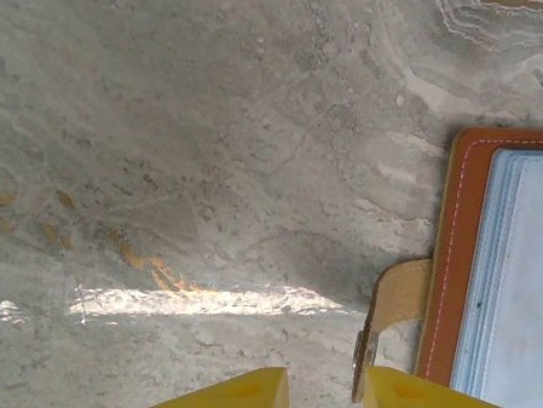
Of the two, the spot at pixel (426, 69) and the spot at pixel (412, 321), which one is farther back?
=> the spot at pixel (412, 321)
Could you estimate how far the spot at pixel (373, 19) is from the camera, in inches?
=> 4.7 in
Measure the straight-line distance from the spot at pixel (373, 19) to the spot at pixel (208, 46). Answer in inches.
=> 1.7 in
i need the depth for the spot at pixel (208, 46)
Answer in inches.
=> 4.5 in
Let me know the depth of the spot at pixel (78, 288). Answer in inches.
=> 4.9 in
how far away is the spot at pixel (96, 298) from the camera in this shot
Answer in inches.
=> 5.0 in
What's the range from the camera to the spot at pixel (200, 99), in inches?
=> 4.6 in
